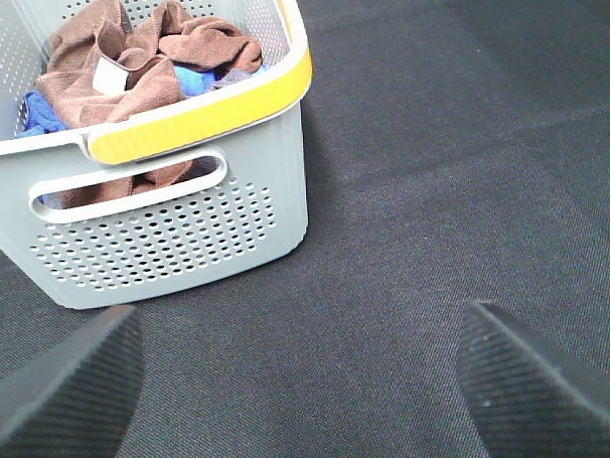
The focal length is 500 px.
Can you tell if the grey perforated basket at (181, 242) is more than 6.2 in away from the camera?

Yep.

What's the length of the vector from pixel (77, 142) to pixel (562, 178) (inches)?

16.4

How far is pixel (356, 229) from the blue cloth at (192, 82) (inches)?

9.2

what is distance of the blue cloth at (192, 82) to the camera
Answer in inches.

20.4

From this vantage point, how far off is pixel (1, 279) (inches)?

18.0

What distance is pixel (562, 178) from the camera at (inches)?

18.5

